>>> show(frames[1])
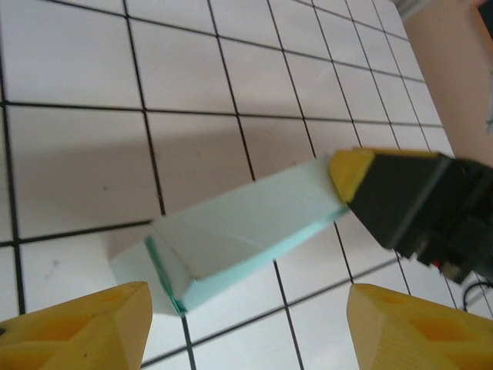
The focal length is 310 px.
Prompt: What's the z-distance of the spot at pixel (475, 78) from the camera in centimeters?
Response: 60.7 cm

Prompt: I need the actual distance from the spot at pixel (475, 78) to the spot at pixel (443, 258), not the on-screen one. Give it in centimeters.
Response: 61.7 cm

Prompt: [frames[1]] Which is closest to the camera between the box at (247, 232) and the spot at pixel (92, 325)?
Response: the spot at pixel (92, 325)

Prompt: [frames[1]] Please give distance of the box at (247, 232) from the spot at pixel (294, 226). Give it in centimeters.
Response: 3.0 cm

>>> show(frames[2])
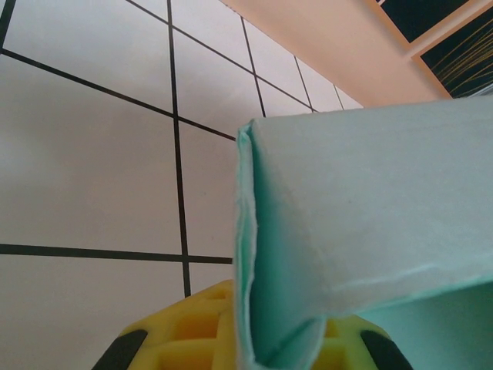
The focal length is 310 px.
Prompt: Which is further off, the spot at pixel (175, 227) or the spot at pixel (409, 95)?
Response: the spot at pixel (409, 95)

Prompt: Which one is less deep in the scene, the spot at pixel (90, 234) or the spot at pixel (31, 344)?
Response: the spot at pixel (31, 344)

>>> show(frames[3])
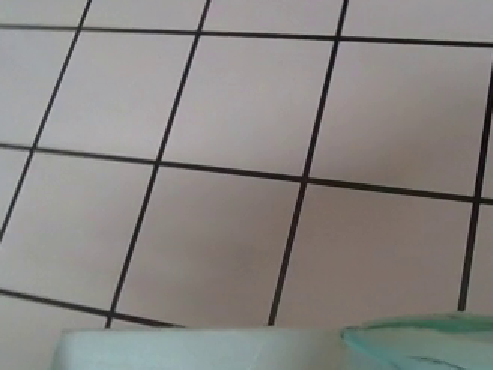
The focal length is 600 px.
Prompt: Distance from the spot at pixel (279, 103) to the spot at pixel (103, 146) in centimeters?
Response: 12.5 cm

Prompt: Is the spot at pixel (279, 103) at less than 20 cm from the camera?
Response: no

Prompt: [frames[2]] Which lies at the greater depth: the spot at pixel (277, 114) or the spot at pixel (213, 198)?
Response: the spot at pixel (277, 114)

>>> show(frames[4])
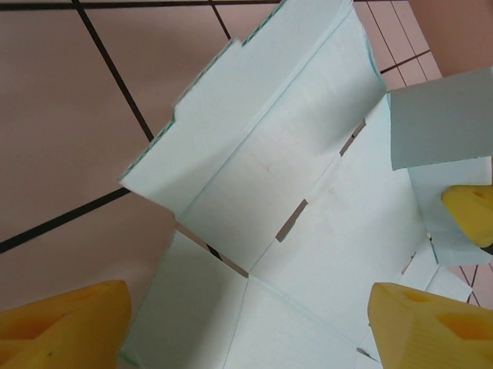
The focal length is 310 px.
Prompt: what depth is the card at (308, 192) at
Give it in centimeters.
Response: 12.6 cm

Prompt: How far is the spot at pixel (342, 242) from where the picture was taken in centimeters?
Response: 15.5 cm

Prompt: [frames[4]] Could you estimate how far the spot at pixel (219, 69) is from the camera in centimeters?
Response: 8.3 cm

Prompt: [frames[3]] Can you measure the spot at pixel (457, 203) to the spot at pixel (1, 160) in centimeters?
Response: 31.1 cm

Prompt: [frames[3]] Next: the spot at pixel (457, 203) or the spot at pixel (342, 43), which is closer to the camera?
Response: the spot at pixel (457, 203)

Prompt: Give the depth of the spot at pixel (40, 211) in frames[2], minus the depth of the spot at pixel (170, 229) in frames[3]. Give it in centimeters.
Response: -24.0 cm

